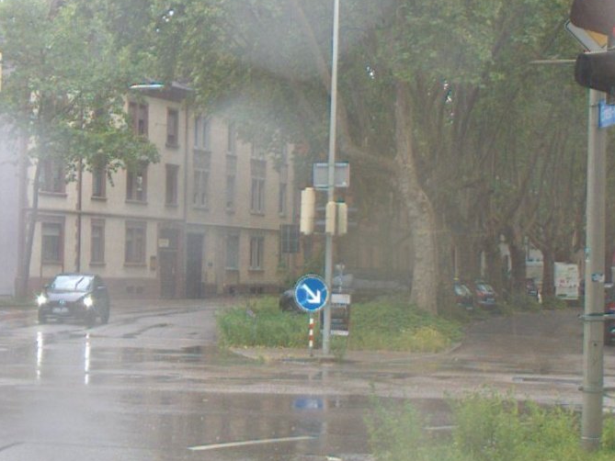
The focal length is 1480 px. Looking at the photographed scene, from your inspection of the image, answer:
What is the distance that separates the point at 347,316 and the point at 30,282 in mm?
42283

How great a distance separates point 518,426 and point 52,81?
53521mm

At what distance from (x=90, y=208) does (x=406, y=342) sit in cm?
4724

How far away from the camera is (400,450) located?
37.2 feet

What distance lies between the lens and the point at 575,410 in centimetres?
1216

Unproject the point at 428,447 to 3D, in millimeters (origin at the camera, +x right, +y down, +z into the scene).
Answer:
(895, 1548, 11213)

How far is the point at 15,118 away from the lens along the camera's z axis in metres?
65.4

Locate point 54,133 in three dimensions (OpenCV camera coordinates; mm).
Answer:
(-10809, -3965, 62847)

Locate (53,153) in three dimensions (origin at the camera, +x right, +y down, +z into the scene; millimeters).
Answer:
(-10928, -3189, 63484)

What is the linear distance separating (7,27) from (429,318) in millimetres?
33235

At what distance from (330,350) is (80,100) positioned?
36605mm

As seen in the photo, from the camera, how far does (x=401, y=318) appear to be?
117ft

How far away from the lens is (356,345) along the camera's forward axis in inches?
1269

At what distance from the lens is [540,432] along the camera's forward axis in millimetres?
11874

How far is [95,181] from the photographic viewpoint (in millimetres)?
77936

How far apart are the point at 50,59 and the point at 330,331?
135 feet

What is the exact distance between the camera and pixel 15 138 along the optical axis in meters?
63.5

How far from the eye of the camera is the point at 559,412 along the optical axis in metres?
12.0
